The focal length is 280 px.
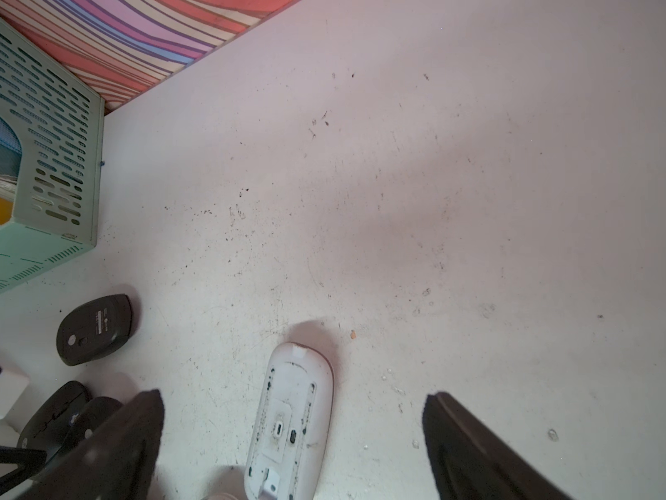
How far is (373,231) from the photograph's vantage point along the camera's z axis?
246 mm

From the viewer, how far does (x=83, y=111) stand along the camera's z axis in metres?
0.383

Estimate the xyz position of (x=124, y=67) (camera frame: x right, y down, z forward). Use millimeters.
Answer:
(-322, -263, 394)

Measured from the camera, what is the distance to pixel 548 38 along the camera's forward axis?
0.818ft

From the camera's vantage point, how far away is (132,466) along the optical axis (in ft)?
0.249

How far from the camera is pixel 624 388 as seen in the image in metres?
0.183

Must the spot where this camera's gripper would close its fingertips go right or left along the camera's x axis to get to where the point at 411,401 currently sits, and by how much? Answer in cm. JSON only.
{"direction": "right", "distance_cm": 6.5}

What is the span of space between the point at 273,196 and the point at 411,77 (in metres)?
0.168

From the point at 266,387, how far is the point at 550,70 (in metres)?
0.319

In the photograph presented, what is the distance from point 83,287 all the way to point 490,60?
19.91 inches

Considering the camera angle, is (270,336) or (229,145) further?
(229,145)

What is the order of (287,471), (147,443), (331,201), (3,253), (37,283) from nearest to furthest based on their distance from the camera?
(147,443) < (287,471) < (331,201) < (3,253) < (37,283)

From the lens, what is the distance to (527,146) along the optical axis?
0.232 metres

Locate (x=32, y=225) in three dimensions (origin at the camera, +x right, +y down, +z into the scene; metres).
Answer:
(-0.341, -0.026, 0.276)

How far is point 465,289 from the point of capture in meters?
0.216

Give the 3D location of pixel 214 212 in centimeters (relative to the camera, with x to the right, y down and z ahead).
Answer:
(-13.4, -3.9, 30.0)

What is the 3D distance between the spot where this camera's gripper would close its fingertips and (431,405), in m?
0.046

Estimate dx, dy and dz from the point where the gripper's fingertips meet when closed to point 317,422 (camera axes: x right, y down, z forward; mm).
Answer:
(0, 61, 100)

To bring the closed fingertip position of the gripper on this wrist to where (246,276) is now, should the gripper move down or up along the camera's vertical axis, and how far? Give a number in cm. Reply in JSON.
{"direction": "up", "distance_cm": 2.6}

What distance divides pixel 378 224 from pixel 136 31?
16.78 inches

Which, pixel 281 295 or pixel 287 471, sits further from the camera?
pixel 281 295

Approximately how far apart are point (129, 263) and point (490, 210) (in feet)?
1.245

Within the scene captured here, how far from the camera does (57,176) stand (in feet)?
1.042

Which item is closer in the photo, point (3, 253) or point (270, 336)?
point (270, 336)

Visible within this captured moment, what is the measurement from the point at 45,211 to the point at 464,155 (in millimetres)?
453

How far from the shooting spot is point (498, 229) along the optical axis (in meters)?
0.221

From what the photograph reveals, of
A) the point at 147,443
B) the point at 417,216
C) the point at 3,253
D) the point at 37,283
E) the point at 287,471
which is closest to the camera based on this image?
the point at 147,443
